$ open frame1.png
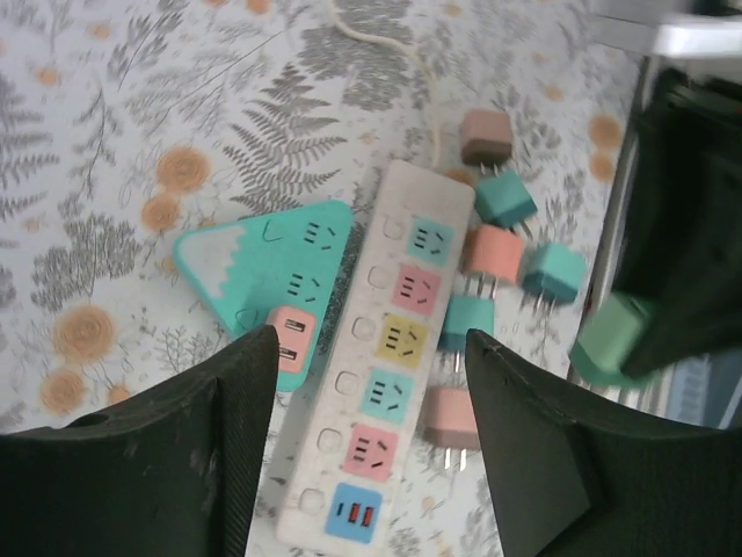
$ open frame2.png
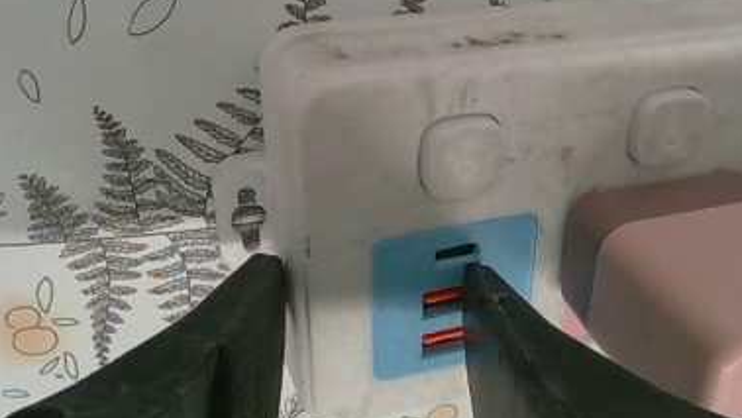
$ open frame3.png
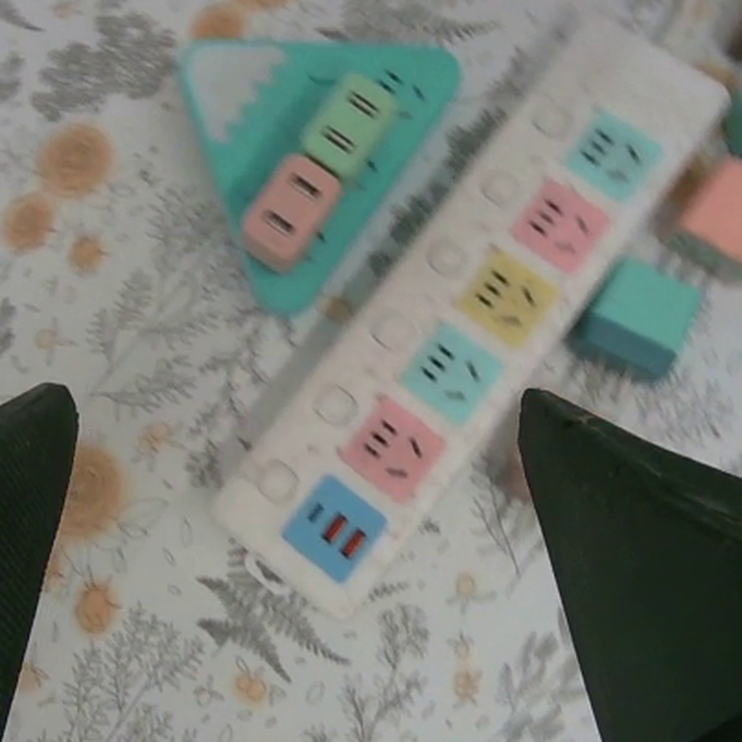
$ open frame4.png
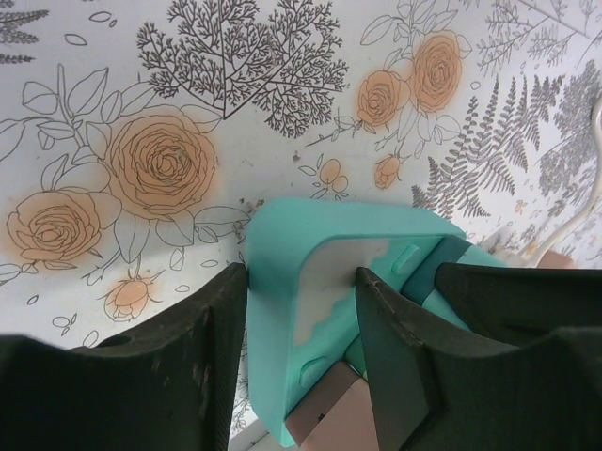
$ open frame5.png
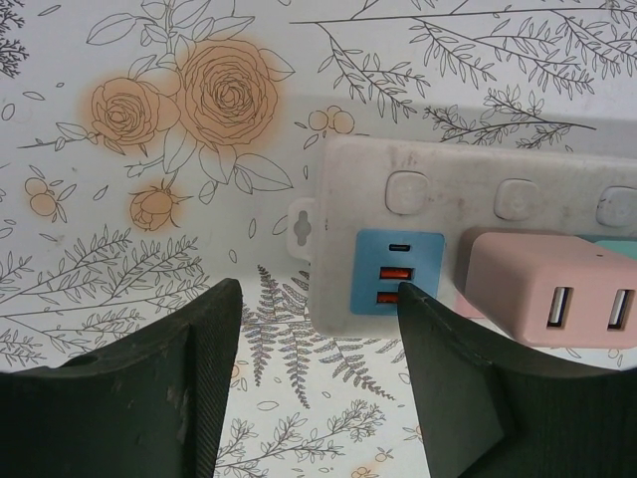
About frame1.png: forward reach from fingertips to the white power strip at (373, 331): 11.0 centimetres
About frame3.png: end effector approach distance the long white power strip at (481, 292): 13.4 centimetres
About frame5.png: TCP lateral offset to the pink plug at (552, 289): Right by 6.4 centimetres
